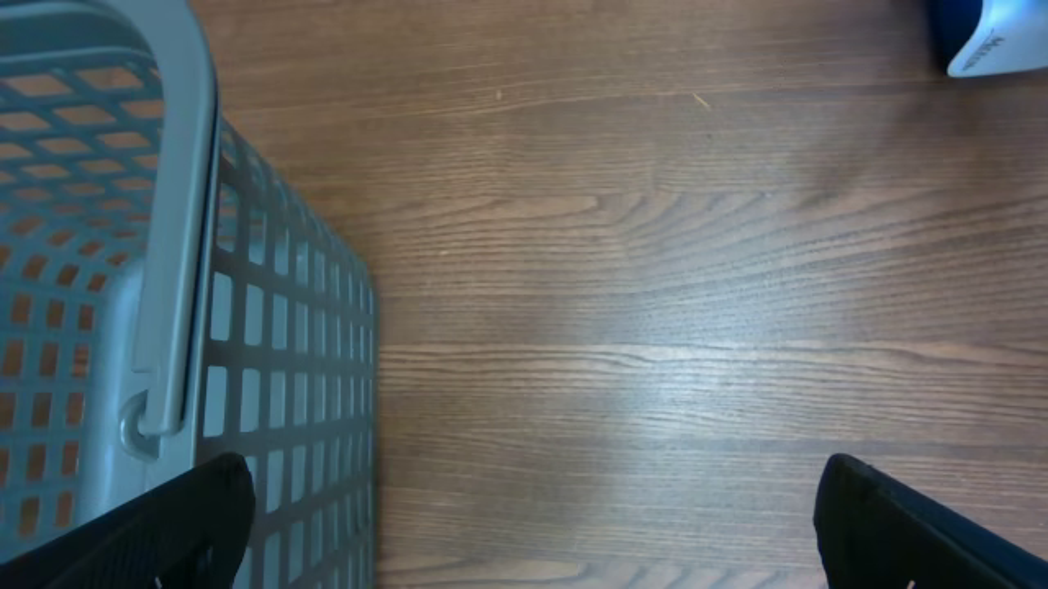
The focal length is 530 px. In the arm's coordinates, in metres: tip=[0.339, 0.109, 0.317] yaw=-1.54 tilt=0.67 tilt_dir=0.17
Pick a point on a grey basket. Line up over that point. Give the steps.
Grey basket: at (187, 296)
Spot straight below the gripper: (570, 424)
Error right in the image ≈ -0.106 m
Error up in the image ≈ 0.044 m
Image right, in the arm's axes = (cos(yaw), sin(yaw)) = (cos(-1.54), sin(-1.54)) = (0.031, -1.000)
Image up, in the arm's axes = (-sin(yaw), cos(yaw)) = (1.000, 0.031)
Move = error right × image right + error up × image up = -0.106 × (0.031, -1.000) + 0.044 × (1.000, 0.031) = (0.041, 0.107) m
New position = tip + move = (0.339, 0.109) + (0.041, 0.107) = (0.380, 0.216) m
Length of the move = √(0.041² + 0.107²) = 0.115 m
Already lined up (within 0.02 m)? 0.115 ≥ 0.02, so no
